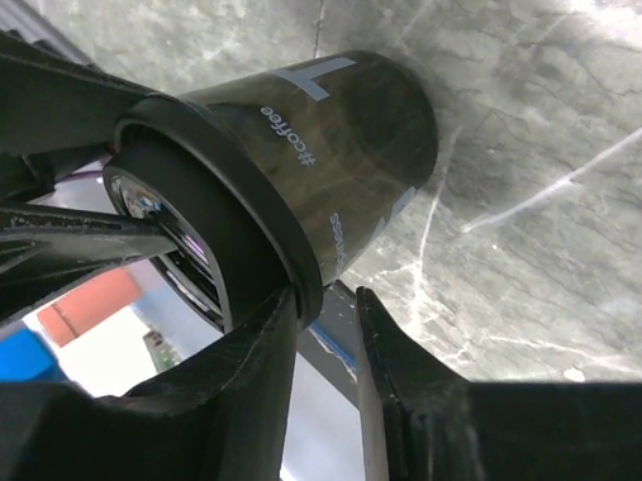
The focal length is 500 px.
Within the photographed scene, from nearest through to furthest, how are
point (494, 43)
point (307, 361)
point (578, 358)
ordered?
point (494, 43), point (578, 358), point (307, 361)

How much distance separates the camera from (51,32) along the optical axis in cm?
45.7

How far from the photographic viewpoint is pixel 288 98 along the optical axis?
0.15m

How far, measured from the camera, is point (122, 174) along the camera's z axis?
14.6 centimetres

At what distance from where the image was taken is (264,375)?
103 mm

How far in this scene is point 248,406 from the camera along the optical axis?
0.09 metres

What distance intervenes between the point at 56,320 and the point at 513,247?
27.23 inches

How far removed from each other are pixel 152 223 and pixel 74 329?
656 millimetres

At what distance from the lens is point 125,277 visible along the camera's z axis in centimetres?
76.7

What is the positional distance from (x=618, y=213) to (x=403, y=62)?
9.6 centimetres

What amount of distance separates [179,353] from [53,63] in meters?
0.72

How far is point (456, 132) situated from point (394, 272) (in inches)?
3.97

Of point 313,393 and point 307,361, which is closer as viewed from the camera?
point 307,361

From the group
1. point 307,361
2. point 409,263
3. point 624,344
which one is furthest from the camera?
point 307,361

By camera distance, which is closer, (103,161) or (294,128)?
(294,128)

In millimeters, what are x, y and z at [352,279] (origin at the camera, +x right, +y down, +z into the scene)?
(20, 24, 309)

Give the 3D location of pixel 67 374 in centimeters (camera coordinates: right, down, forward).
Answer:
(-117.4, 62.0, 234.9)

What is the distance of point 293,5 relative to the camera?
22.0 cm

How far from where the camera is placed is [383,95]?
6.96 inches

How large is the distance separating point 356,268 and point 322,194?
15.6 centimetres

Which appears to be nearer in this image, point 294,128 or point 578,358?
point 294,128

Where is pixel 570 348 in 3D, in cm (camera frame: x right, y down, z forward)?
(10.7, 4.7, 20.9)

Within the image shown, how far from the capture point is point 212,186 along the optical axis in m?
0.13
